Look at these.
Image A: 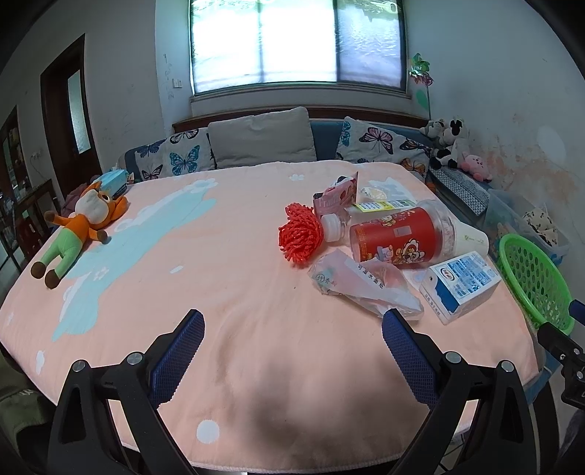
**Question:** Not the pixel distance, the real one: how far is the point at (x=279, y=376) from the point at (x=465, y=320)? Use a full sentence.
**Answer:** Taking depth into account, the point at (x=279, y=376) and the point at (x=465, y=320) are 227 millimetres apart.

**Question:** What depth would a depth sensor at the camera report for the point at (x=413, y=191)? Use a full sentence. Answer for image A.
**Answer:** From the lens, the point at (x=413, y=191) is about 492 millimetres away.

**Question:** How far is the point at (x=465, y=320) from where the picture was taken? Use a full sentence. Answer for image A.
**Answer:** The picture puts the point at (x=465, y=320) at a depth of 203 millimetres.

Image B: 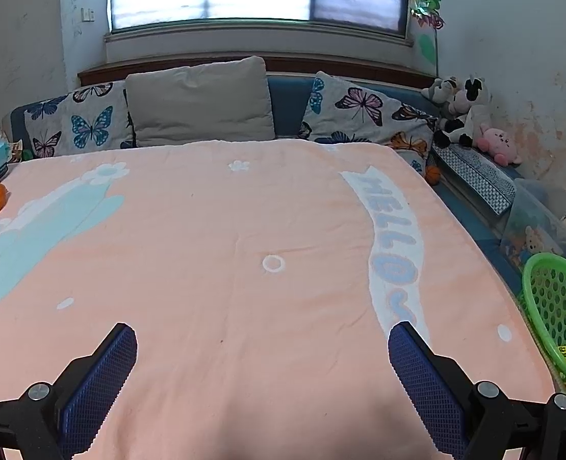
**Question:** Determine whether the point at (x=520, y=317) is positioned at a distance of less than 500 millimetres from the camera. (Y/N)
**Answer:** Y

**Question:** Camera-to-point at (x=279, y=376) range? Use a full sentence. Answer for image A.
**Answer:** The estimated depth of the point at (x=279, y=376) from the camera is 178 millimetres.

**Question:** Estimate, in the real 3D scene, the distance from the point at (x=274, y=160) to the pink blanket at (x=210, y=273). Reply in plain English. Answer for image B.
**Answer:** Straight-line distance, the point at (x=274, y=160) to the pink blanket at (x=210, y=273): 312 millimetres.

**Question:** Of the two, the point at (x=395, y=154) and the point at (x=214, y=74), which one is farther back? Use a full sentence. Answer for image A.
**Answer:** Of the two, the point at (x=395, y=154) and the point at (x=214, y=74), the farther is the point at (x=214, y=74).

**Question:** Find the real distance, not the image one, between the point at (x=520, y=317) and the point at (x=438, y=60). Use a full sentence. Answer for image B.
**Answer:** Measured point to point, the point at (x=520, y=317) and the point at (x=438, y=60) are 1670 millimetres apart.

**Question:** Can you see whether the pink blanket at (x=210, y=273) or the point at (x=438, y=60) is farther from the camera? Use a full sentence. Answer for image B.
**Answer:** Of the pink blanket at (x=210, y=273) and the point at (x=438, y=60), the more remote from the camera is the point at (x=438, y=60).

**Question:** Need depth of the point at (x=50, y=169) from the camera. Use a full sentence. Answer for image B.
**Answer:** Along the camera's viewing axis, the point at (x=50, y=169) is 530 millimetres out.

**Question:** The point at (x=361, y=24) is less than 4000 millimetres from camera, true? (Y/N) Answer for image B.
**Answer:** Y

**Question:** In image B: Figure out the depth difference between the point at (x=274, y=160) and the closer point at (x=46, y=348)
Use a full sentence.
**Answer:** The depth gap between the point at (x=46, y=348) and the farther point at (x=274, y=160) is 358 millimetres.

